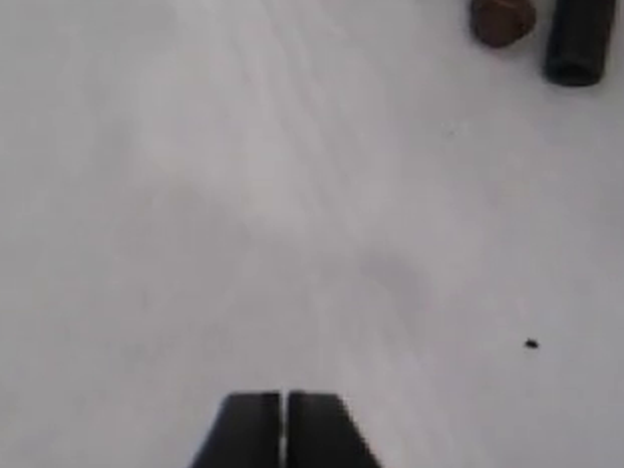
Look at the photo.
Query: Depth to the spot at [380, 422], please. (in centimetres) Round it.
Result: Estimated at 26 centimetres.
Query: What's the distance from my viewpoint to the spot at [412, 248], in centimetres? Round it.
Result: It's roughly 28 centimetres from the lens.
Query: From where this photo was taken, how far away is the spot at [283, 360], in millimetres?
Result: It's roughly 263 millimetres from the lens.
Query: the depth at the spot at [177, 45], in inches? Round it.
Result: I'd say 11 inches.
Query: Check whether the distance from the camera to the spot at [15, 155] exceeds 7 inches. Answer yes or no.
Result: Yes.
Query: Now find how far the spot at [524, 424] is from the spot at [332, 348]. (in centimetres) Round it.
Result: roughly 6 centimetres
